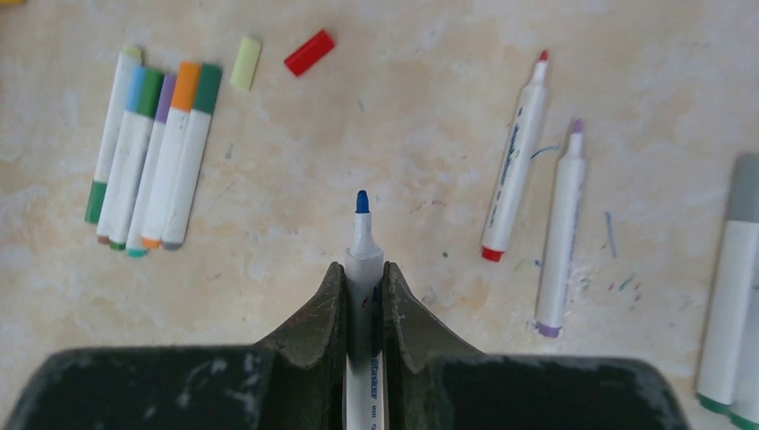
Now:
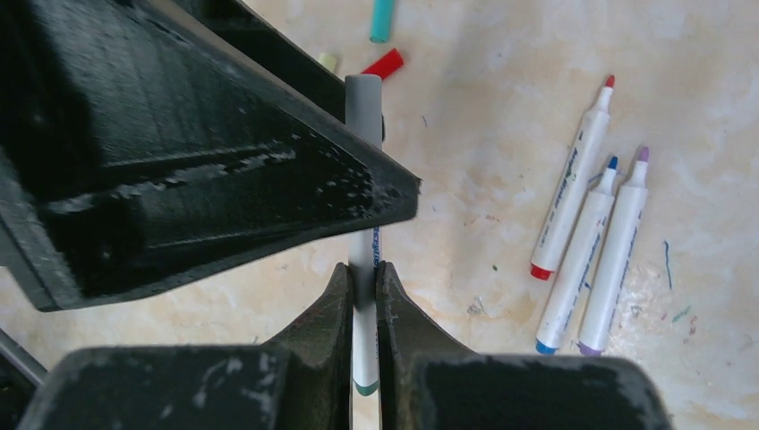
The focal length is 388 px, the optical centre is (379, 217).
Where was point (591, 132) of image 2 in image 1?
[530, 106]
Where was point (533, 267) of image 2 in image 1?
[483, 249]
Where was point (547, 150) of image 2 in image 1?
[488, 128]
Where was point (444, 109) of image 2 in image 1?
[380, 92]
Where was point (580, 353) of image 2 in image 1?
[540, 334]
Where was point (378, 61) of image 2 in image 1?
[306, 43]
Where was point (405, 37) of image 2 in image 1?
[335, 16]
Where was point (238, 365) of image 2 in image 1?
on the gripper
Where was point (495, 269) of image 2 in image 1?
[445, 255]
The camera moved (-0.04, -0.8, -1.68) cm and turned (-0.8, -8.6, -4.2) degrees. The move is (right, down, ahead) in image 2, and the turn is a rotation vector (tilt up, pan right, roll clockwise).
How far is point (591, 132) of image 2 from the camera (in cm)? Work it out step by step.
Same point in image 1: (530, 106)
Lens distortion: small
Without the rotation = (530, 106) rotated by (0.8, 8.6, 4.2) degrees = (611, 106)
Shift in y = 106 − 132 = -26 px
Pixels from centre = 106 − 217 = -111 px
Depth = (focal length × move down − pixels from centre × move ahead) ÷ shift = (388 × (-0.8) − (-111) × (-1.68)) ÷ (-26) = (-310.4 − 186.48) ÷ (-26) = -496.88 ÷ (-26) = 19.1 cm
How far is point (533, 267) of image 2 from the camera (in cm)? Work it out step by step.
Same point in image 1: (483, 249)
Lens distortion: small
Without the rotation = (483, 249) rotated by (0.8, 8.6, 4.2) degrees = (546, 255)
Shift in x = 546 − 533 = 13 px
Pixels from centre = 546 − 379 = 167 px
Depth = (focal length × move right − pixels from centre × move ahead) ÷ shift = (388 × (-0.04) − 167 × (-1.68)) ÷ 13 = (-15.52 − (-280.56)) ÷ 13 = 265.04 ÷ 13 = 20.4 cm
